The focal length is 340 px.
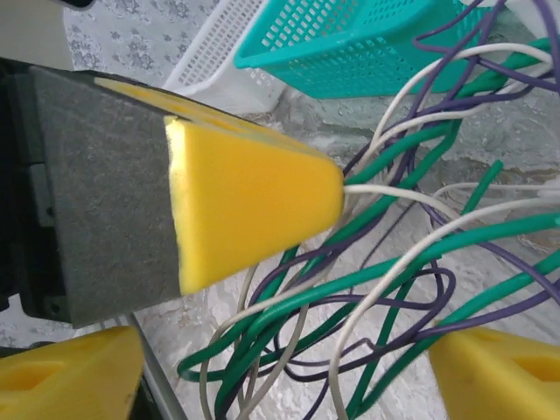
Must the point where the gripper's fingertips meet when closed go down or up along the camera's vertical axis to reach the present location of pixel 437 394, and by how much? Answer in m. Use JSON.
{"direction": "down", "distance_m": 0.070}

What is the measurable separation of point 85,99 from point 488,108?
0.928ft

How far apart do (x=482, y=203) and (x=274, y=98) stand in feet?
1.107

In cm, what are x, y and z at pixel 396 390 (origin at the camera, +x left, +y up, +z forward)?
(-7.1, -11.1, 20.8)

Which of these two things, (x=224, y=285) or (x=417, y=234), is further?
(x=224, y=285)

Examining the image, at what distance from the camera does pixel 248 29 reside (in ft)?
1.336

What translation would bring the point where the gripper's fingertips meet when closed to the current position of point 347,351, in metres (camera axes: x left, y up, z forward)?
(-0.046, -0.064, 0.147)

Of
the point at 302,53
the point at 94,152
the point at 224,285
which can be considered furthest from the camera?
the point at 224,285

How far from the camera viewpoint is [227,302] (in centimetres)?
35.9

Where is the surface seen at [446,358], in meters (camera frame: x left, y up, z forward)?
(-0.041, -0.037, 0.085)

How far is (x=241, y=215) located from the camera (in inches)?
2.68

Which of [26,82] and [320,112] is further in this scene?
[320,112]

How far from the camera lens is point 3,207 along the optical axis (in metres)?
0.080

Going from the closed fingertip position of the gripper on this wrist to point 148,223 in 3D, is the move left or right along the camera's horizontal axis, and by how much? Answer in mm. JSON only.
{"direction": "left", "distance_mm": 27}

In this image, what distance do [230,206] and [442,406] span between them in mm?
192

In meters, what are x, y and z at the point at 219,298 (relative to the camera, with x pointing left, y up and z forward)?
(0.068, -0.096, 0.372)

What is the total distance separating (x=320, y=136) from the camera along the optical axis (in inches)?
15.38

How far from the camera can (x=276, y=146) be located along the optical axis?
2.74 inches

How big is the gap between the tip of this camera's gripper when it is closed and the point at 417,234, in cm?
18.6

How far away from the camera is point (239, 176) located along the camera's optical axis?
67mm

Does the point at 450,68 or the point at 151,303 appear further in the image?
the point at 450,68

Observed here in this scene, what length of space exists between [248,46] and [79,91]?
14.62 inches

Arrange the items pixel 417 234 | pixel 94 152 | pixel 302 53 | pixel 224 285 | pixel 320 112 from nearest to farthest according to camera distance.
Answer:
pixel 94 152 < pixel 417 234 < pixel 302 53 < pixel 224 285 < pixel 320 112

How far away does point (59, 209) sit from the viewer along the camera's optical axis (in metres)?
0.072

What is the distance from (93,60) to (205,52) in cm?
19.0

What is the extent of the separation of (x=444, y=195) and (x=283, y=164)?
216 millimetres

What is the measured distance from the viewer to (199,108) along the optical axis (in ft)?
0.297
